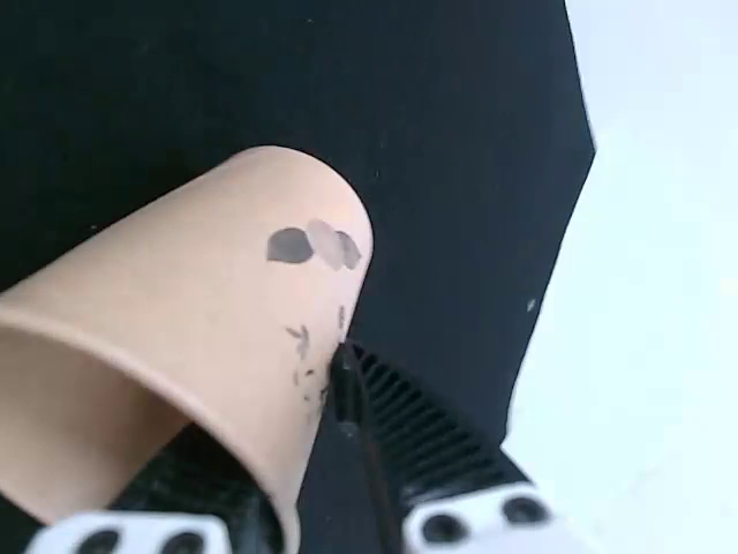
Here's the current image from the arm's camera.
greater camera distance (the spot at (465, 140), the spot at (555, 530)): spot at (465, 140)
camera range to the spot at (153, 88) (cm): 14.5
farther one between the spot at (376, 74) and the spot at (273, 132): spot at (376, 74)
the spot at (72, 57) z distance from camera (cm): 12.8
